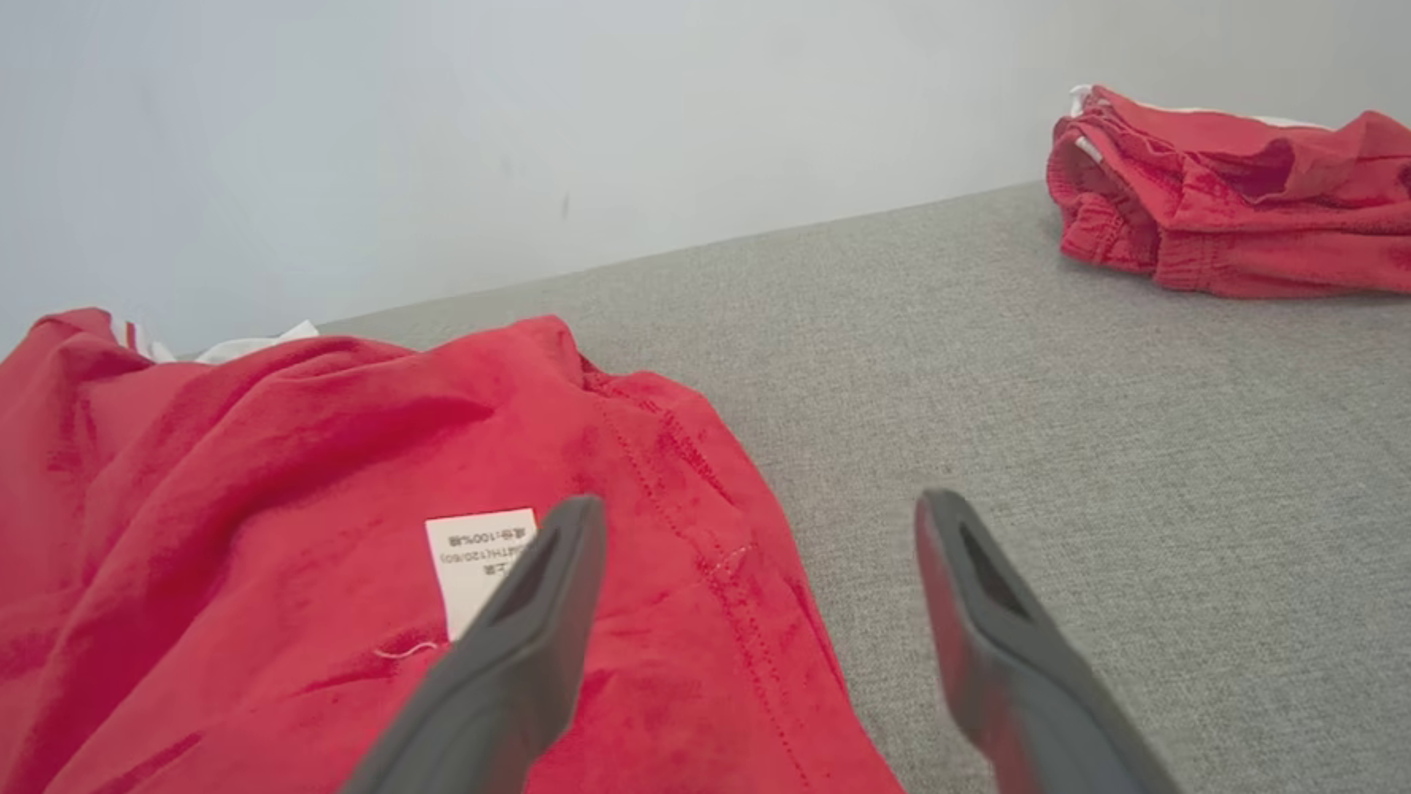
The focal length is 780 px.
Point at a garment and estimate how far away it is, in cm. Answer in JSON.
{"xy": [1249, 208], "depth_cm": 26.9}
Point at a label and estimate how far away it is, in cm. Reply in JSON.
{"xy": [480, 542], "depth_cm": 19.1}
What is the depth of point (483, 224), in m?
0.606
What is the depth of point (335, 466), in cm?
22.9
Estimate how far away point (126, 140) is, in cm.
54.8
